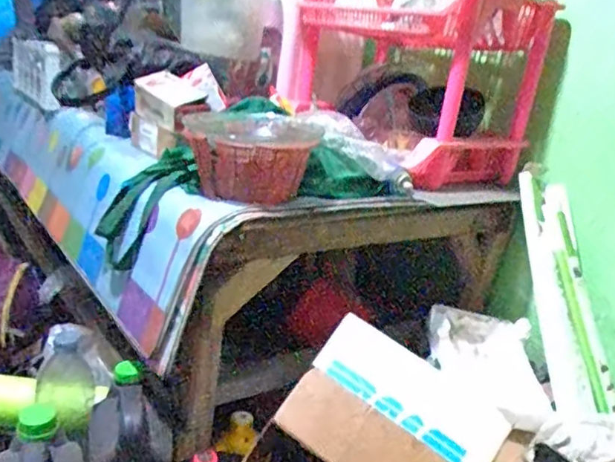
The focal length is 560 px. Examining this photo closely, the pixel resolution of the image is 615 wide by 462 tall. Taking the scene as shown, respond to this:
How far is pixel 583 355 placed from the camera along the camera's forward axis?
99.1 cm

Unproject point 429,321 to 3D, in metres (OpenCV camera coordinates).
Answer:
(0.249, 0.184, 1.147)

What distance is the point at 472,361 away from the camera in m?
1.05

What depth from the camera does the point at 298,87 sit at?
48.63 inches

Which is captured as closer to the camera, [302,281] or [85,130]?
[302,281]

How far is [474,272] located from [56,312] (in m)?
0.93

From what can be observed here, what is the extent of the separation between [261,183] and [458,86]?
0.39 metres

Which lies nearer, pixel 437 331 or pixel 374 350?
pixel 374 350

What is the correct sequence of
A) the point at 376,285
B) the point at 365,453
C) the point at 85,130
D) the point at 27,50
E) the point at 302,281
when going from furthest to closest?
the point at 27,50
the point at 85,130
the point at 376,285
the point at 302,281
the point at 365,453

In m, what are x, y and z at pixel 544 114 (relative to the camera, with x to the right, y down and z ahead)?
(0.468, -0.231, 1.113)

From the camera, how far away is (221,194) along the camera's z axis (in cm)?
85.2

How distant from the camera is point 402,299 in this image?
1.13 meters

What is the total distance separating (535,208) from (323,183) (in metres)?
0.41

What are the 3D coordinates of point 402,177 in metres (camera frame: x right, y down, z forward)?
(0.159, -0.090, 0.935)

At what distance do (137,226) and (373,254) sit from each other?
40.9cm

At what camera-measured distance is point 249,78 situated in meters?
1.33

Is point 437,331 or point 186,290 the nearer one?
point 186,290

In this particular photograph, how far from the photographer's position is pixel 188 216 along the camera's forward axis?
80.3cm

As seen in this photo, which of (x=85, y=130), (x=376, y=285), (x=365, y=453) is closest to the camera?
(x=365, y=453)

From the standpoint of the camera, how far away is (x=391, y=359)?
2.665 ft

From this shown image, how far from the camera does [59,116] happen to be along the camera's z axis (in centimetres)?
136.6

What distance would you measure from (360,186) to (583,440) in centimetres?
53.8

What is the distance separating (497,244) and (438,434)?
55.0 centimetres
